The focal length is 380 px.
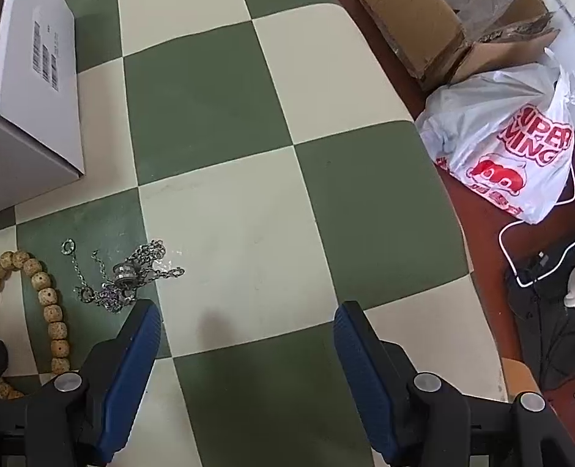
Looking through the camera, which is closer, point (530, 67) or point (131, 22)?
point (131, 22)

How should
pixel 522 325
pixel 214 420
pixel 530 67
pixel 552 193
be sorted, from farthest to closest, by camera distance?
1. pixel 522 325
2. pixel 552 193
3. pixel 530 67
4. pixel 214 420

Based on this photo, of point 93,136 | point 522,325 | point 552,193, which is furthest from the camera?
point 522,325

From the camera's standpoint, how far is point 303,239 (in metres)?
0.160

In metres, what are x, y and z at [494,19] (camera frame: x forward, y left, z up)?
(0.501, -0.369, 0.354)

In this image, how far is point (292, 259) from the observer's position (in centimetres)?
15.9

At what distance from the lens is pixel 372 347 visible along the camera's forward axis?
9.0 centimetres

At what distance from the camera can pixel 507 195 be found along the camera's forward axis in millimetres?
532

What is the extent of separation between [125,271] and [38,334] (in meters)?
0.059

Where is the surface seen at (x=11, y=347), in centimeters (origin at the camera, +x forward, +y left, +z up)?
(14.8, 13.7, -6.1)

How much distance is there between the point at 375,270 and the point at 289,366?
54mm

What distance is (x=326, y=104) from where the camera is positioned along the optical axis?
0.560 ft

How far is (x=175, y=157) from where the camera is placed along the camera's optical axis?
0.165 meters

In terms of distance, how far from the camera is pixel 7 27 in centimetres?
10.1

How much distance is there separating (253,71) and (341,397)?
0.511 feet

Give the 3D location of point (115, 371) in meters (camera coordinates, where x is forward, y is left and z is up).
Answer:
(0.078, 0.039, -0.033)

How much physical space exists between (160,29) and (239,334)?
0.164 metres

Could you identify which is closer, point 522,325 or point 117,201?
point 117,201

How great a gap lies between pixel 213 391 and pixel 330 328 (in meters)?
0.056

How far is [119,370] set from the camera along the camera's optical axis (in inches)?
3.12

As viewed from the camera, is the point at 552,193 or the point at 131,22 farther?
the point at 552,193

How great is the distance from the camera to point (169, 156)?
6.50 inches

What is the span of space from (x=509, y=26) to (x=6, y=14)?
65.9 cm
